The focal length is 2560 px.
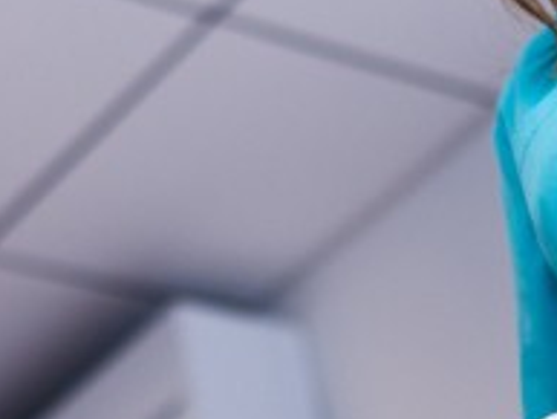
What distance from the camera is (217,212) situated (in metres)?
3.64

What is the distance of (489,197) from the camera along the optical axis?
3.48m

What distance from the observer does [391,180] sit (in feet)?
11.9

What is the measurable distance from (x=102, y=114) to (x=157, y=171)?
17cm

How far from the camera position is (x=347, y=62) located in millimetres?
3324

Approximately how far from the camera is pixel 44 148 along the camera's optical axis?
3.44 metres

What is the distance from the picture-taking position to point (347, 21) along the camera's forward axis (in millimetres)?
3242

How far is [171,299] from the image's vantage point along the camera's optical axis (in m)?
3.85

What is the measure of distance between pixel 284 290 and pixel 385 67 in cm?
62

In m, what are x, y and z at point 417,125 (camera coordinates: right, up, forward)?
(0.19, 0.11, 3.49)

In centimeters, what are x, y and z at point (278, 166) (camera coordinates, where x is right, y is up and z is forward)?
(0, 6, 354)

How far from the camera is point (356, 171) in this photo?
3583mm

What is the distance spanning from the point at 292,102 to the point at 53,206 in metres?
0.40

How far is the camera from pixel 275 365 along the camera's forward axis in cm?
376

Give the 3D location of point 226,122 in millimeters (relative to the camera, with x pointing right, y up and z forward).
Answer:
(-70, 116, 3415)
